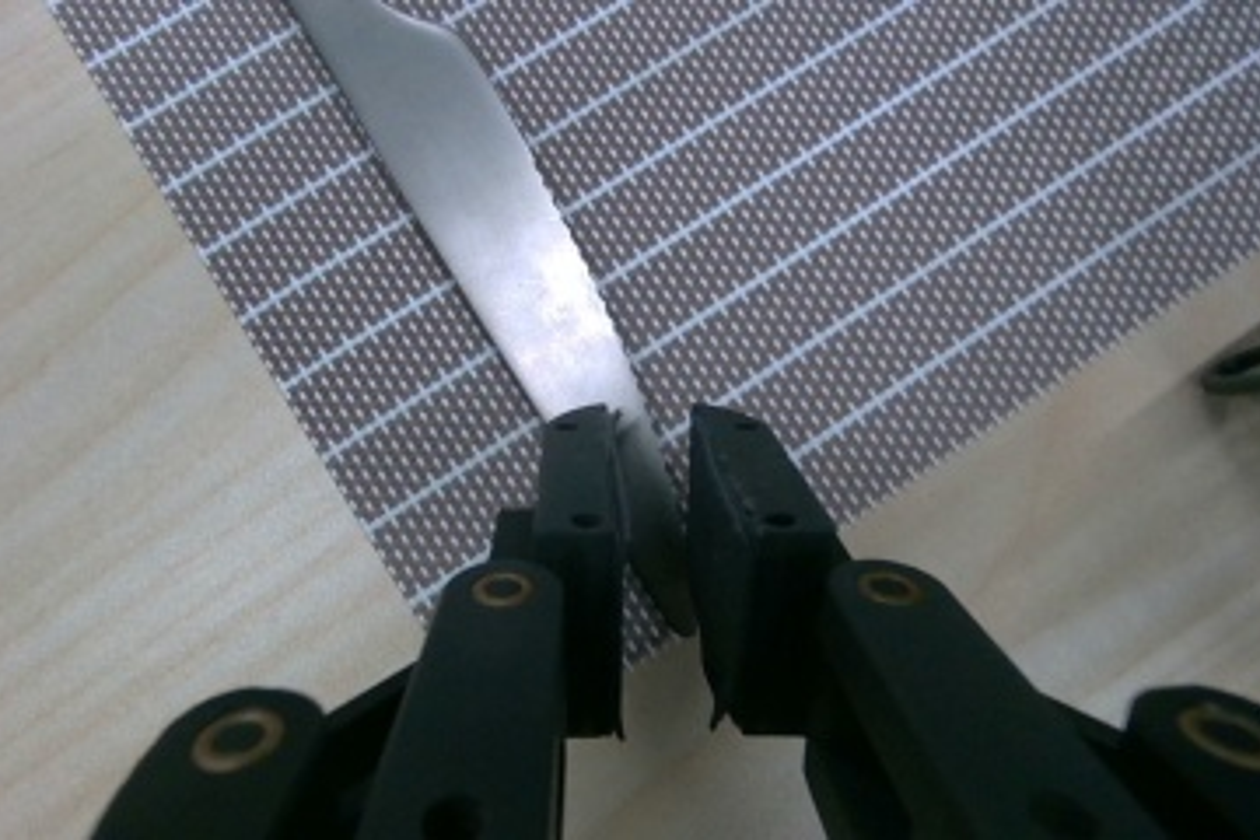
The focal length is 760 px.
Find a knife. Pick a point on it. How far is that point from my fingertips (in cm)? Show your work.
Where the fingertips would meet: pixel (658, 465), depth ≈ 11.2 cm
Knife: pixel (407, 75), depth ≈ 10.3 cm
Ahead = object depth - fingertip depth = 10.3 - 11.2 = -0.9 cm
Right of the fingertips ≈ -3.5 cm
Down from the fingertips ≈ -5.4 cm
Distance = √(ahead² + right² + down²) = √((-0.9)² + (-3.5)² + (-5.4)²) = 6.5 cm
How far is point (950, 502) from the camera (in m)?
0.114
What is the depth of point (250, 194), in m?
0.120
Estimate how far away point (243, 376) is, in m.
0.116
